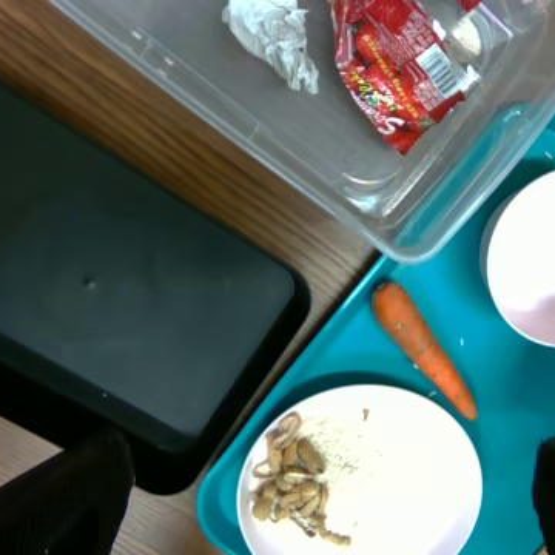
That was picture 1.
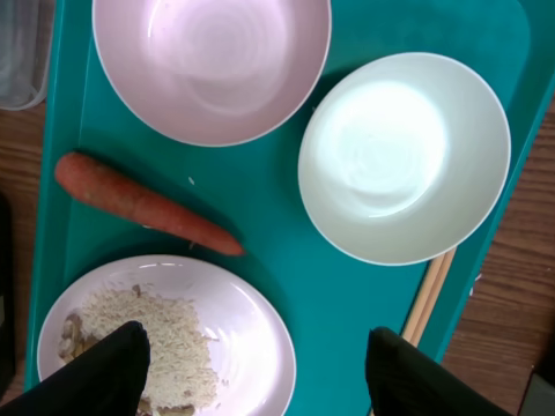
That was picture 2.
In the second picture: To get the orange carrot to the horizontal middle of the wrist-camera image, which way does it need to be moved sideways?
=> Right.
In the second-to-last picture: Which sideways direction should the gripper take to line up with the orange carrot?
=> Right.
